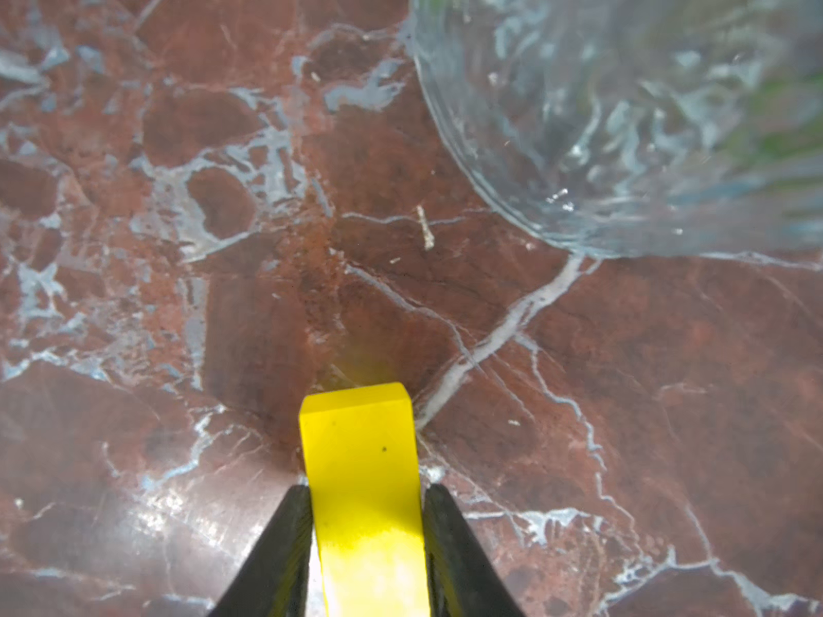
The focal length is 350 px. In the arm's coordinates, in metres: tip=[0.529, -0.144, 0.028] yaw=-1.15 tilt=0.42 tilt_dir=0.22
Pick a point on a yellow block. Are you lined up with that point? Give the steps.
Yellow block: at (358, 427)
Going straight down, the gripper lands at: (368, 502)
Gap right in the picture ≈ -0.003 m
Gap up in the picture ≈ 0.021 m
Picture right, in the arm's axes = (cos(yaw), sin(yaw)) = (cos(-1.15), sin(-1.15)) = (0.408, -0.913)
Picture up, in the arm's axes = (-sin(yaw), cos(yaw)) = (0.913, 0.408)
Move = gap right × picture right + gap up × picture up = -0.003 × (0.408, -0.913) + 0.021 × (0.913, 0.408) = (0.018, 0.011) m
Target = tip + move = (0.529, -0.144) + (0.018, 0.011) = (0.547, -0.133) m
Length of the move = √(0.018² + 0.011²) = 0.021 m
Lined up (within 0.02 m)? 0.021 ≥ 0.02, so no
